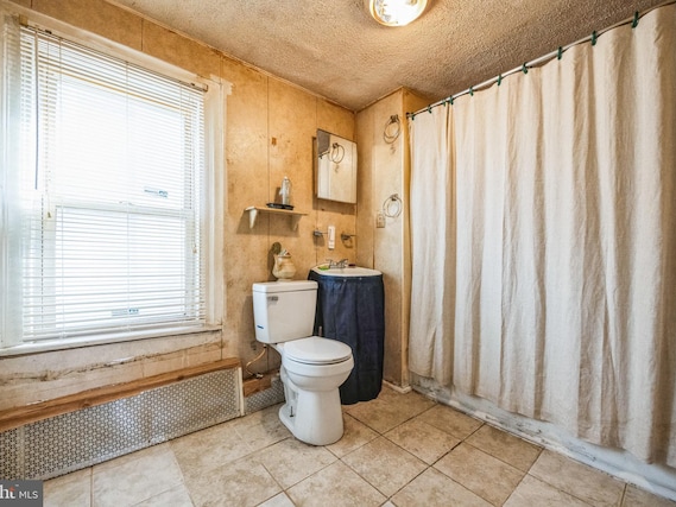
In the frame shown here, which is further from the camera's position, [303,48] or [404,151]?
[404,151]

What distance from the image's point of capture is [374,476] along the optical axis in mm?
1315

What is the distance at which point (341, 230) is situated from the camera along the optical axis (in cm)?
246

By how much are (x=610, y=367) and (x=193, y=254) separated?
2265 mm

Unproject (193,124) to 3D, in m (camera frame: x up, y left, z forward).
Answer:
(0.81, 0.90, 1.79)

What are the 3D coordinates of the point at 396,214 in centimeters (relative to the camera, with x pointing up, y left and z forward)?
(31, -46, 222)

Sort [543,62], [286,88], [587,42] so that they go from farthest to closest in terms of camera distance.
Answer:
1. [286,88]
2. [543,62]
3. [587,42]

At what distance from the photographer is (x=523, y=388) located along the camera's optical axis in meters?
1.56

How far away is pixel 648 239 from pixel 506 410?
1.11 m

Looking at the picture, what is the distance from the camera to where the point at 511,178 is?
5.25ft

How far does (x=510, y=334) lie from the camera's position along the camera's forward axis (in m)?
1.60

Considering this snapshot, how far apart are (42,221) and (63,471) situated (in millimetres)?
1160

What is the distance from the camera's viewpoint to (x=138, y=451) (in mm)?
1485

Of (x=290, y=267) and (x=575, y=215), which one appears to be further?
(x=290, y=267)

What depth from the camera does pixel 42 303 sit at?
1.35m

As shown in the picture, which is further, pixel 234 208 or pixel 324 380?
pixel 234 208

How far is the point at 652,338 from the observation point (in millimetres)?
1161

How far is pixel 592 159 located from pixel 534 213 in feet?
1.08

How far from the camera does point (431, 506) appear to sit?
116 centimetres

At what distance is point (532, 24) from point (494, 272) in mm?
1379

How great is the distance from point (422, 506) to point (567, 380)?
2.99 ft

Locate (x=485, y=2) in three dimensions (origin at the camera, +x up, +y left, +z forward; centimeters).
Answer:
(125, -73, 141)

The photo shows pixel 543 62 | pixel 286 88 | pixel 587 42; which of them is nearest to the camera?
pixel 587 42
